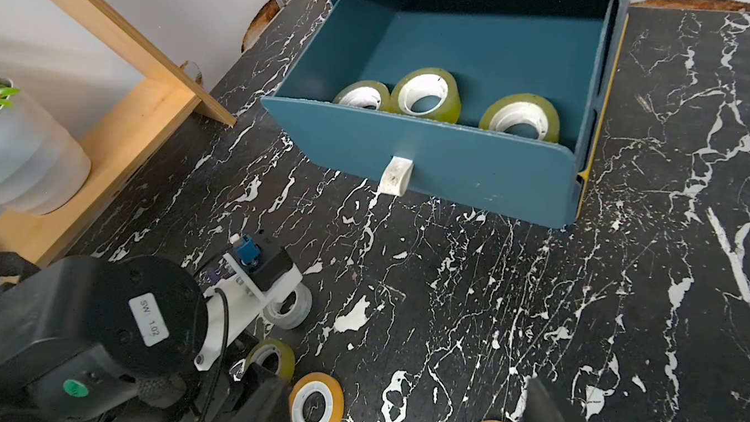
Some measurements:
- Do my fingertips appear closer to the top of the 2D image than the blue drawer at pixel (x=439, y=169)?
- no
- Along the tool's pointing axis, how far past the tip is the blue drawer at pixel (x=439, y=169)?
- 12.8 cm
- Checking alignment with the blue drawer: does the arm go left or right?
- right
